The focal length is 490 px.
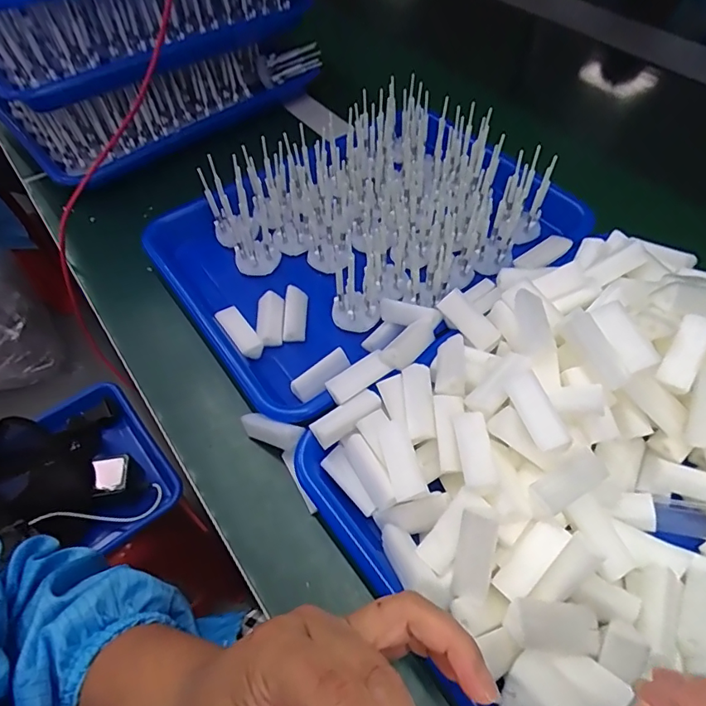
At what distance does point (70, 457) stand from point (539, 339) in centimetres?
60.2

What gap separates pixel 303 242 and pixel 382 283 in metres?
0.088

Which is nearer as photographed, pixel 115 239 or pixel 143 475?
pixel 115 239

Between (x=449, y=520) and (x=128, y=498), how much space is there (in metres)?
0.527

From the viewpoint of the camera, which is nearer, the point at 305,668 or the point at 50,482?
the point at 305,668

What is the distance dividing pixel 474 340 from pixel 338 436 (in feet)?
0.380

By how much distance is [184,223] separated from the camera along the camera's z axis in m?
0.441

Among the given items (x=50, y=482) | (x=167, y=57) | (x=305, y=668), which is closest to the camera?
(x=305, y=668)

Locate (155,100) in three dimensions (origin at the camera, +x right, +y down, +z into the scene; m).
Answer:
(-0.207, -0.265, 0.514)

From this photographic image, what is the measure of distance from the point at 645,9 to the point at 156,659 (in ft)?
5.902

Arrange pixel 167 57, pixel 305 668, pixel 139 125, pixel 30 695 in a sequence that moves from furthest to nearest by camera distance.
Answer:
pixel 139 125, pixel 167 57, pixel 30 695, pixel 305 668

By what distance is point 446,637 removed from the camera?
19.0 cm

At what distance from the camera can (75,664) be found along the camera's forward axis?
25.8cm

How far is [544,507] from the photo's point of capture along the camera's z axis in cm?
24.7

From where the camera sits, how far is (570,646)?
9.10 inches

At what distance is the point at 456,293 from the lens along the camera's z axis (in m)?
0.335

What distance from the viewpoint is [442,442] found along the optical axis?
287 mm

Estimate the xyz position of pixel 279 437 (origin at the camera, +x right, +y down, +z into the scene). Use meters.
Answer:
(-0.048, 0.055, 0.320)

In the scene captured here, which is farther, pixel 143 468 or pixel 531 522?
pixel 143 468

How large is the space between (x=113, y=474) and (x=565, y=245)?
0.608 m

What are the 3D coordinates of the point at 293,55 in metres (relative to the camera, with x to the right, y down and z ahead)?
(-0.070, -0.350, 0.577)

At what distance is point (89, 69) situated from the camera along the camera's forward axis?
1.385 feet

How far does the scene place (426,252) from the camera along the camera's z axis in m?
0.418
